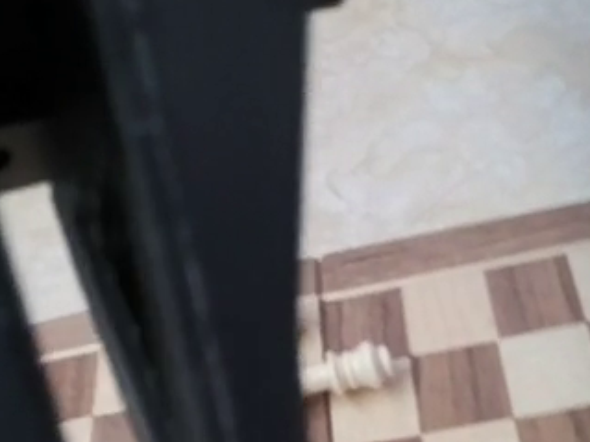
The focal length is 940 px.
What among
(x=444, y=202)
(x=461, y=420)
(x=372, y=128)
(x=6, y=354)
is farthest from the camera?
(x=372, y=128)

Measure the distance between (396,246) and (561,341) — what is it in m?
0.074

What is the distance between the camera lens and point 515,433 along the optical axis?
287 millimetres

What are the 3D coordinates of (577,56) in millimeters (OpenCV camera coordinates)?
(131, -77, 433)

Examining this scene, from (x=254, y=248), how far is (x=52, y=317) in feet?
1.165

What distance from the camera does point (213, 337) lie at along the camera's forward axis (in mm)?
72

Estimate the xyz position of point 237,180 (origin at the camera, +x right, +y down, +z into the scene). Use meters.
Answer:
(-0.004, -0.003, 0.074)

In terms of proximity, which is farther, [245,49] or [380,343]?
[380,343]

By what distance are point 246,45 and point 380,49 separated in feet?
1.355

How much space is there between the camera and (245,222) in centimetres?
7.4

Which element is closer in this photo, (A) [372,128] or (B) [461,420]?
(B) [461,420]

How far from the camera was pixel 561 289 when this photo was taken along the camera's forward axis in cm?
31.8

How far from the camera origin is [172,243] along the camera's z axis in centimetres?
7.2

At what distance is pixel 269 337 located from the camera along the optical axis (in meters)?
0.074

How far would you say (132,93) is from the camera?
7.3cm

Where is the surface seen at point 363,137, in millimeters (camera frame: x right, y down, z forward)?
(31, -38, 436)

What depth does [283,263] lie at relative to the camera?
0.075m

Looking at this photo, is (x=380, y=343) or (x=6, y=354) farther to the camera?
(x=380, y=343)

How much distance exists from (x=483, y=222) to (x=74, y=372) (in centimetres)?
16.4

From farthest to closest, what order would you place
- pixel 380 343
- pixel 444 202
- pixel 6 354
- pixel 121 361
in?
1. pixel 444 202
2. pixel 380 343
3. pixel 121 361
4. pixel 6 354

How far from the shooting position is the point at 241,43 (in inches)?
2.90

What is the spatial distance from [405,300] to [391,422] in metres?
0.049
